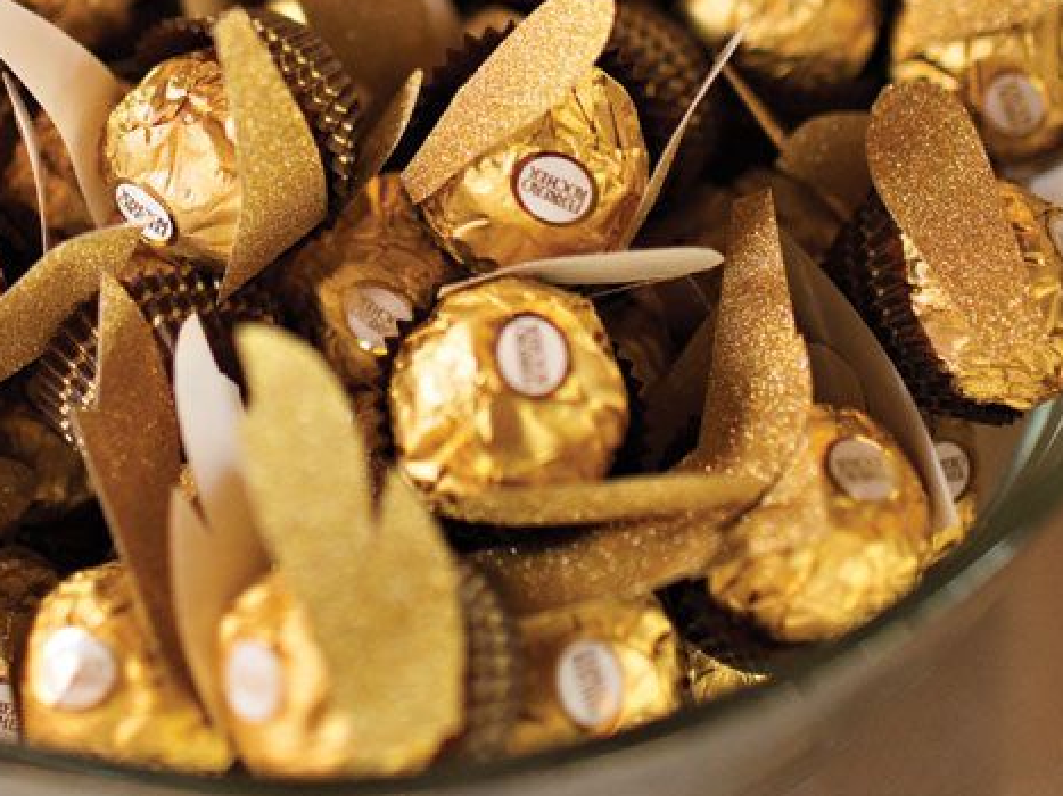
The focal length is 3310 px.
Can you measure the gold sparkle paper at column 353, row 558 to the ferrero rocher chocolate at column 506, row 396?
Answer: 0.036 m
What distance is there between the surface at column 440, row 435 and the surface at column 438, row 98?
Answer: 0.056 m
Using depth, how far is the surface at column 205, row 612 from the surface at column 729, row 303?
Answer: 0.081 m
